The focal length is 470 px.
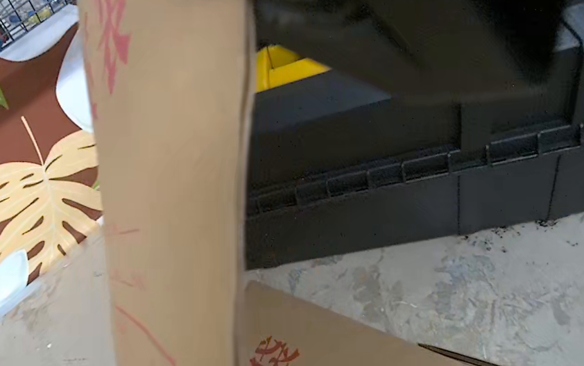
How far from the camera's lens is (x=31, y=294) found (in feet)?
1.804

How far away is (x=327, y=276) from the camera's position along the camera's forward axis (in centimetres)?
46.8

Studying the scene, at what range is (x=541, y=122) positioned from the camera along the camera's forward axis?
37.1 centimetres

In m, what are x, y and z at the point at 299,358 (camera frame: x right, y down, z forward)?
(0.006, 0.147, 0.413)

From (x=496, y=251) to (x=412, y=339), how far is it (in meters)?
0.108

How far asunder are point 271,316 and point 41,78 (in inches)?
14.35

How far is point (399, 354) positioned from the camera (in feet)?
1.304

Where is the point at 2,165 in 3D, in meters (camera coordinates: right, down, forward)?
(-0.349, -0.021, 0.516)

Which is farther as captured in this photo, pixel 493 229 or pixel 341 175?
pixel 493 229

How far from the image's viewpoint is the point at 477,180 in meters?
0.405

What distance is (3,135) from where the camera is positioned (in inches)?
19.89

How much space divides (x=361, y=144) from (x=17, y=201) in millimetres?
435

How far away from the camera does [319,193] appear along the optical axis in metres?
0.400

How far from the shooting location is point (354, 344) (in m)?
0.412

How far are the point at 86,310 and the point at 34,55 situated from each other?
0.280 meters

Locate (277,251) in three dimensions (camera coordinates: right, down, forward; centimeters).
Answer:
(-1.6, 6.5, 46.3)

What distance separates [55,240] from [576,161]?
1.905ft

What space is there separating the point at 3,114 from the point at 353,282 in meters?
0.423

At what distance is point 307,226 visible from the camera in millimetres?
434

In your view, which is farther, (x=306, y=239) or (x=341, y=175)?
(x=306, y=239)
